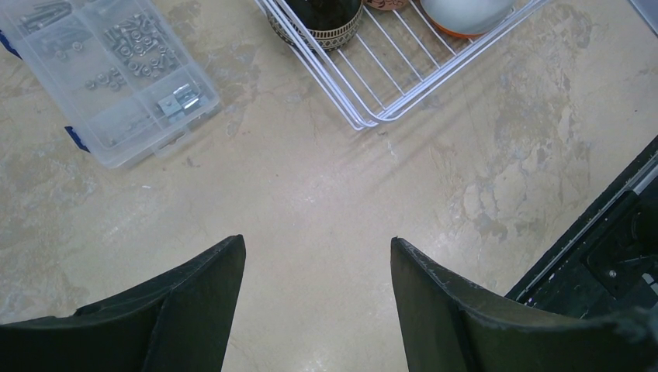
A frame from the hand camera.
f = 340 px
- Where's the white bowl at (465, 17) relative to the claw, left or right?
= right
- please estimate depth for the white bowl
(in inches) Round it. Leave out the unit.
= 15
